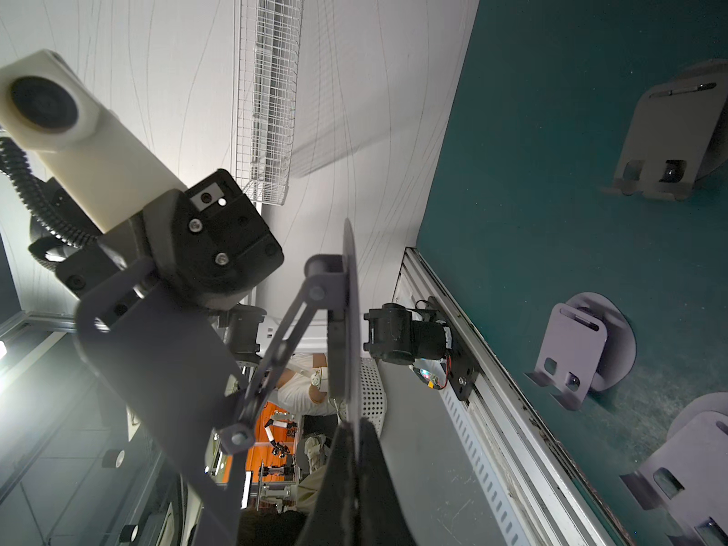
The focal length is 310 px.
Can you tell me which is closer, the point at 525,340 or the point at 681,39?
the point at 681,39

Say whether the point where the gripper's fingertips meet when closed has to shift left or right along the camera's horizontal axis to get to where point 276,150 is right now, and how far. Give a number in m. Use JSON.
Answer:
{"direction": "left", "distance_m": 0.184}

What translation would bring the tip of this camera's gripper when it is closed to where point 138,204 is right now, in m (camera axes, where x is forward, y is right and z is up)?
(0.053, -0.115, 0.081)

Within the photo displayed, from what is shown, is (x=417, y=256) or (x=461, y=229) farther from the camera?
(x=417, y=256)

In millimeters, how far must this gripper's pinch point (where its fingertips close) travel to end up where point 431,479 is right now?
559

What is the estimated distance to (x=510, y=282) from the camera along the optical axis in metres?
0.413

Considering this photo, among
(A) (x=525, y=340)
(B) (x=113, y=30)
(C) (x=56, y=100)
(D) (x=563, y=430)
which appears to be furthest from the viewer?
(B) (x=113, y=30)

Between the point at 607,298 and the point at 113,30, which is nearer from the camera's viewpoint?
the point at 607,298

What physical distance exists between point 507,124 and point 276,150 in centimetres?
42.9

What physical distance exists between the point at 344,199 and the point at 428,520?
24.12 inches

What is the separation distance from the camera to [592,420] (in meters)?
0.295

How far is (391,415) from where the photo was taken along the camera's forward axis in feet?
2.511

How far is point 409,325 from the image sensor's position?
1.672ft

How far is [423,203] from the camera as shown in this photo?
75.3cm

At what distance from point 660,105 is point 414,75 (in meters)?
0.478

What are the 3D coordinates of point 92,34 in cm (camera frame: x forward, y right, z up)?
(50.2, -47.1, 38.4)

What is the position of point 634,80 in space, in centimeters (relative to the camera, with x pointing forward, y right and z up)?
(28.1, 24.2, 16.2)

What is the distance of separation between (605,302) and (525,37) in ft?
1.149

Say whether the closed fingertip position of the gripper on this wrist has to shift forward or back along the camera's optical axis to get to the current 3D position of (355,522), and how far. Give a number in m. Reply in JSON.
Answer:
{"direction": "back", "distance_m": 0.028}

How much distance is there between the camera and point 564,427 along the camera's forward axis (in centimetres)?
32.1

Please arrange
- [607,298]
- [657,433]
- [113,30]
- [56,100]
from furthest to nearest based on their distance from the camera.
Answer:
1. [113,30]
2. [607,298]
3. [657,433]
4. [56,100]

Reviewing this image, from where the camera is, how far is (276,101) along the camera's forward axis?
58.9 centimetres

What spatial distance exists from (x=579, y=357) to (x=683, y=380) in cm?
6.8

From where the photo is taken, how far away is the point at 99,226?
0.467 feet

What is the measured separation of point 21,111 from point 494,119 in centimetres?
51.6

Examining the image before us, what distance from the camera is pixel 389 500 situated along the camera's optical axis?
0.221ft

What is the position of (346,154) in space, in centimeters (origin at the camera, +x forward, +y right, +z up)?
(67.5, -4.0, 24.6)
